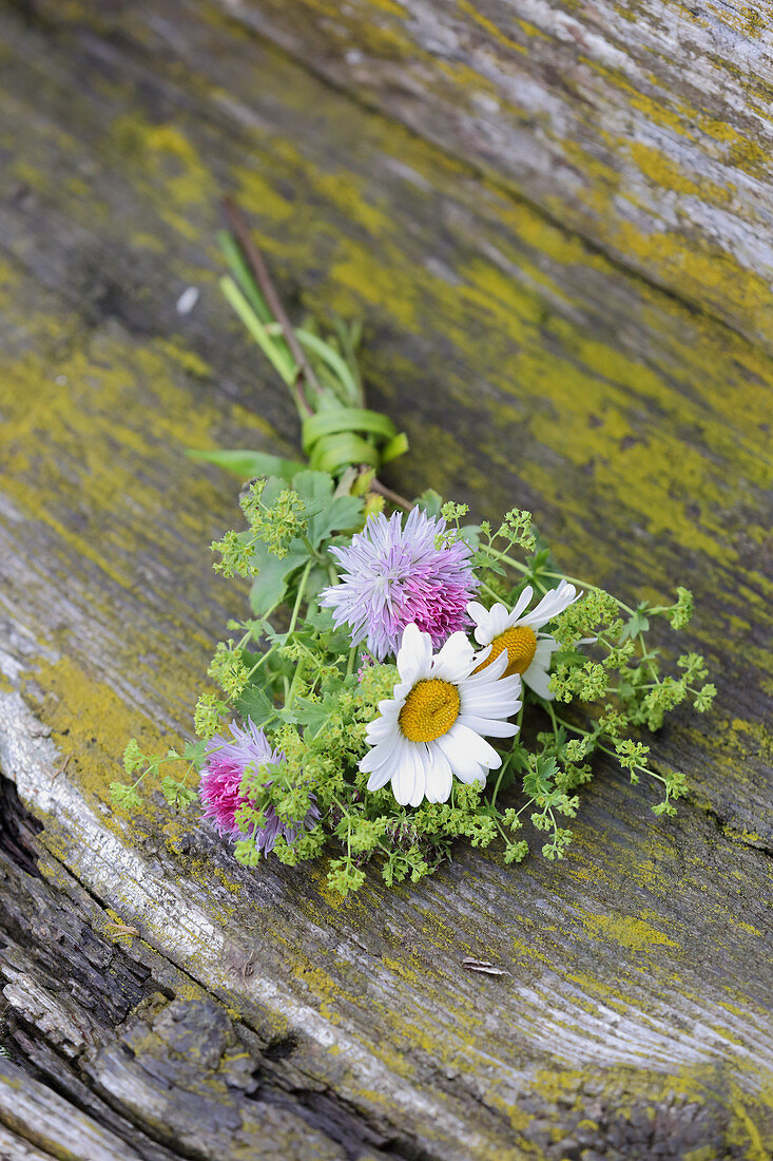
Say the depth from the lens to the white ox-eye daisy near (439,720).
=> 31.0 centimeters
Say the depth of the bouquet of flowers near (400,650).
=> 30.4 centimeters
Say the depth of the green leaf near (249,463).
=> 38.5 centimeters
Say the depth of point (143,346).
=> 43.9 centimeters
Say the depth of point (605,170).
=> 40.6 centimeters
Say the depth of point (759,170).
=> 35.5 centimeters
